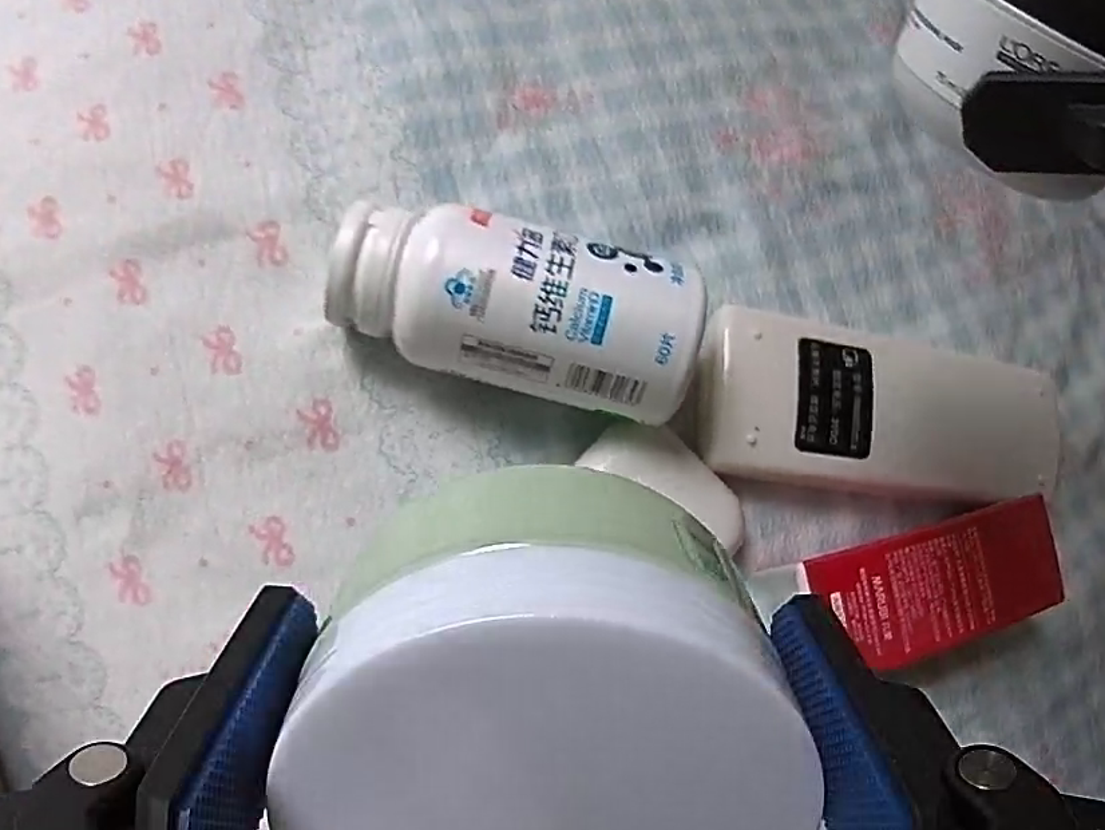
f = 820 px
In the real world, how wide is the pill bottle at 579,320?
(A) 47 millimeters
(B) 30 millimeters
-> (A) 47 millimeters
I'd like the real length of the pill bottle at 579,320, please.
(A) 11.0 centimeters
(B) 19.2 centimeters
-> (A) 11.0 centimeters
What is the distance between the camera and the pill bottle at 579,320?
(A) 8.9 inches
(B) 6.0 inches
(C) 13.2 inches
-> (A) 8.9 inches
